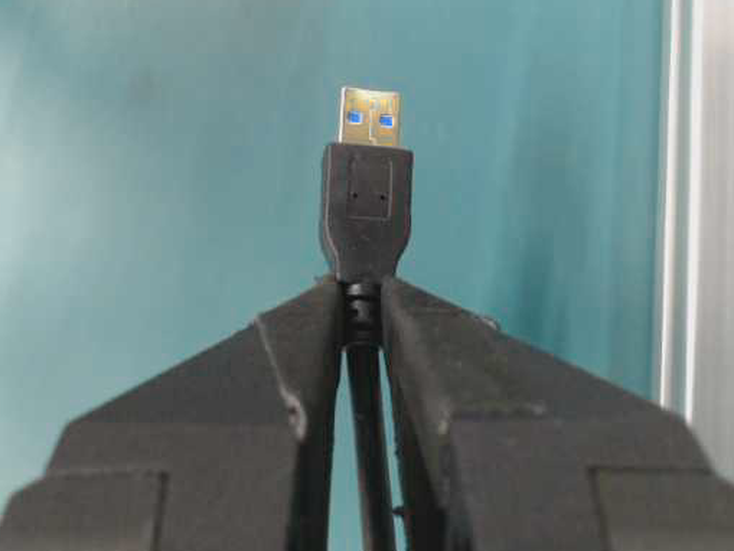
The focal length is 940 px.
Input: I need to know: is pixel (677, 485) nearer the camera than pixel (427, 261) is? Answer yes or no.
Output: Yes.
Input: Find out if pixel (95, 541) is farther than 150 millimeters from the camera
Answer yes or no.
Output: No.
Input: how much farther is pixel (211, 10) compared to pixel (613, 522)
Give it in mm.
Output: It's 167 millimeters deeper.
